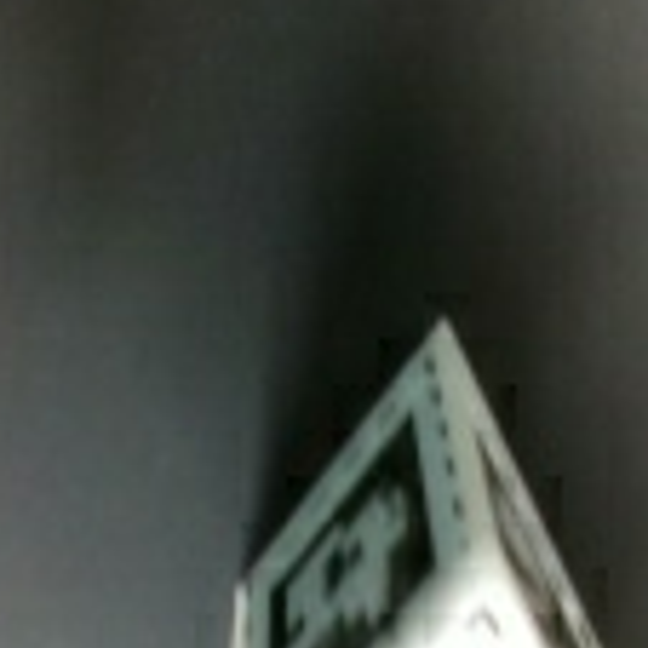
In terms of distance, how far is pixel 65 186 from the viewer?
0.097 metres

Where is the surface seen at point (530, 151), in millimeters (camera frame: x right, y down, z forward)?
(22, -10, 96)

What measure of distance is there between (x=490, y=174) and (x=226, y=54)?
0.029 m

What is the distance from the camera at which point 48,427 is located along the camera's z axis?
10.2 centimetres

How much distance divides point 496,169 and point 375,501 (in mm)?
24

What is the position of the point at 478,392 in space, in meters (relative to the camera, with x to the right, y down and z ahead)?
(0.017, 0.004, 0.100)

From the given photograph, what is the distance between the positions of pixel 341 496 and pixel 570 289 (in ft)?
0.092

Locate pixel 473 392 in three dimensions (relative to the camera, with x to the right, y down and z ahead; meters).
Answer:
(0.016, 0.004, 0.097)

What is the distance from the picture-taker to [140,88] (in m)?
0.095

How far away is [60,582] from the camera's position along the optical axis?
0.105 meters

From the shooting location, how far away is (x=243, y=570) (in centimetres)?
10.5

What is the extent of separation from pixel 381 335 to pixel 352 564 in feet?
0.060

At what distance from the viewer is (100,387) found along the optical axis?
0.331 feet

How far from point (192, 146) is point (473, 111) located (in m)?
0.030

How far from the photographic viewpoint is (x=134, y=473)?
10.3 cm

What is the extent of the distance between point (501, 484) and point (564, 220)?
0.77 inches

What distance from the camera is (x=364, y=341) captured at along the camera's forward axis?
100mm

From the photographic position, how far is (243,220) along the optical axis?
0.098m

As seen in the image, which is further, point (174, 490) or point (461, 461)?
point (174, 490)
